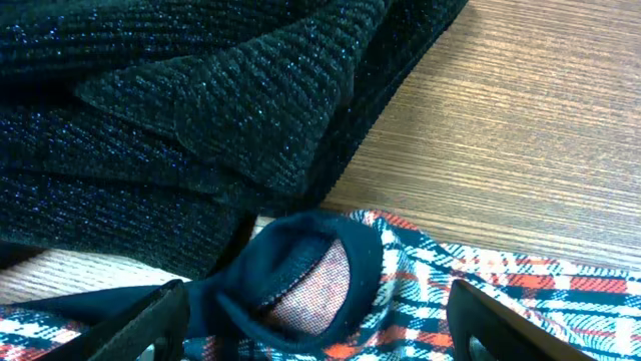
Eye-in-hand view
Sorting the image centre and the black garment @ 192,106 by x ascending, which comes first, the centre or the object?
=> the object
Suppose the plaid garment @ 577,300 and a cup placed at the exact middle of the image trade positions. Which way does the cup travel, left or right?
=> right
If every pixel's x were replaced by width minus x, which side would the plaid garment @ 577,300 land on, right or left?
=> left
